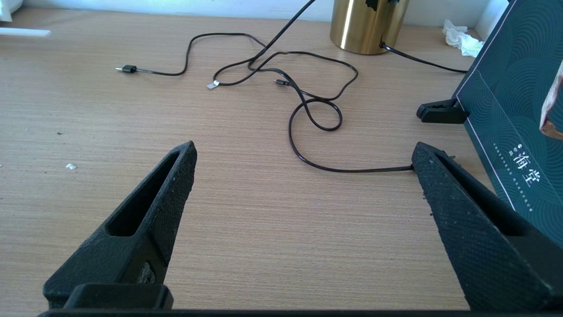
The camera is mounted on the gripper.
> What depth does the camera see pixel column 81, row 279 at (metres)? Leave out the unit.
0.061
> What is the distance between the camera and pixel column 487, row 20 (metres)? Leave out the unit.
0.524
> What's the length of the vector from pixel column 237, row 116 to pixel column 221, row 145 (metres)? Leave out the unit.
0.054
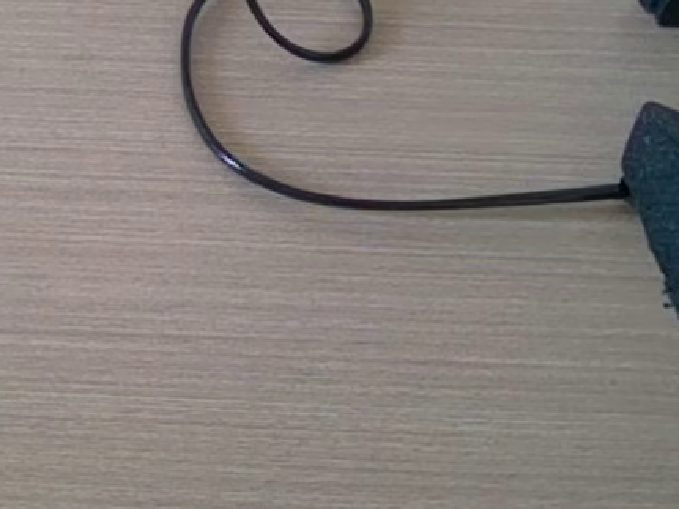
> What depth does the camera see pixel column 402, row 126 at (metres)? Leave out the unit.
0.371
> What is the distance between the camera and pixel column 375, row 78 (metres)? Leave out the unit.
0.382
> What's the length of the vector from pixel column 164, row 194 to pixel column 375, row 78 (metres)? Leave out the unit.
0.095
